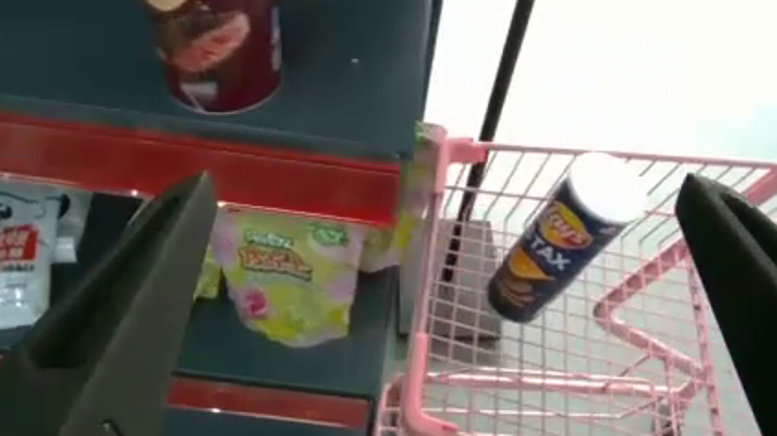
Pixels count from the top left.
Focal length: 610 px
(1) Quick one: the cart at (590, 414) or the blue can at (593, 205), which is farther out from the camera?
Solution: the cart
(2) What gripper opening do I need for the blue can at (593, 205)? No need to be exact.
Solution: 6 cm
